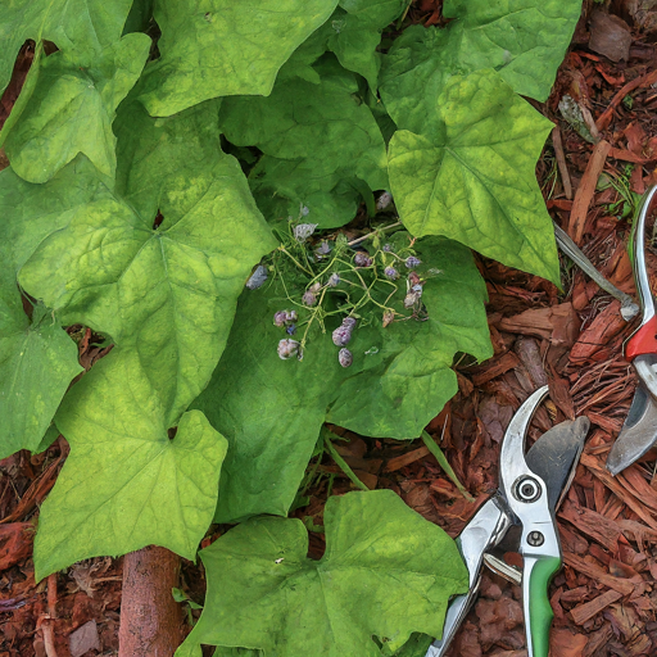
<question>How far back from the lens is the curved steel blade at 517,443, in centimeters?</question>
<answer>Approx. 56.3 centimeters</answer>
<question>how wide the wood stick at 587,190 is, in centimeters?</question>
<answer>Approx. 1.0 centimeters</answer>
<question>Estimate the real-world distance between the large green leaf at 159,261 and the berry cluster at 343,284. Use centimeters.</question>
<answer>Approx. 10.4 centimeters</answer>
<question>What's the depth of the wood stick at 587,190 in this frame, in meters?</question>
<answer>Approx. 0.595 meters</answer>
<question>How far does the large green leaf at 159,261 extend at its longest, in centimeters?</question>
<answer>Approx. 15.7 centimeters</answer>
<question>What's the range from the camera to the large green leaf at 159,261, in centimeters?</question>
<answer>Approx. 52.8 centimeters</answer>
